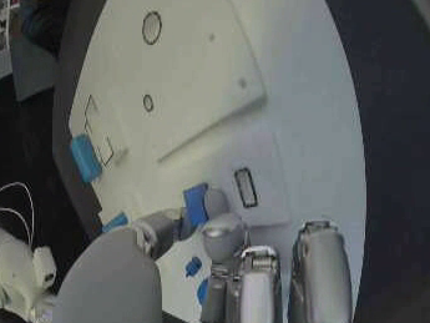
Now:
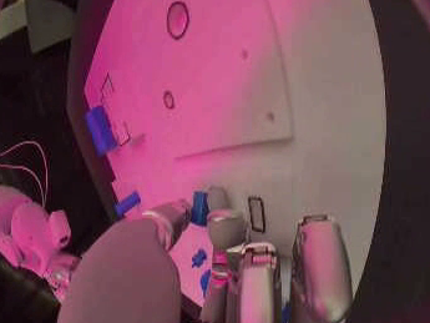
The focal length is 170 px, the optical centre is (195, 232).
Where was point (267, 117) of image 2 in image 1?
[239, 85]
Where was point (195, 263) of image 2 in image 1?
[188, 273]
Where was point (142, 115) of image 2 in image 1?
[124, 127]
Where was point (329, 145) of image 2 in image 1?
[301, 93]
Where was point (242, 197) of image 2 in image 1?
[227, 177]
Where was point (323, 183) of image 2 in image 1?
[304, 133]
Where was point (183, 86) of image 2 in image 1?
[160, 84]
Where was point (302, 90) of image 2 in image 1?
[266, 53]
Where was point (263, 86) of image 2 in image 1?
[232, 60]
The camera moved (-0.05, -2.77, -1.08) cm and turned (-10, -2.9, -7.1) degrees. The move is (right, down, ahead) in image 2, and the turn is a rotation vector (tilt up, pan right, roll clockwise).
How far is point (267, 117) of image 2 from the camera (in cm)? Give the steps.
In image 1: (239, 85)
Lens distortion: too large to triangulate
Estimated depth ~ 8.1 cm
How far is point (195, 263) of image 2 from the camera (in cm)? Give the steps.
In image 1: (188, 273)
Lens distortion: too large to triangulate
Estimated depth ~ 20.0 cm
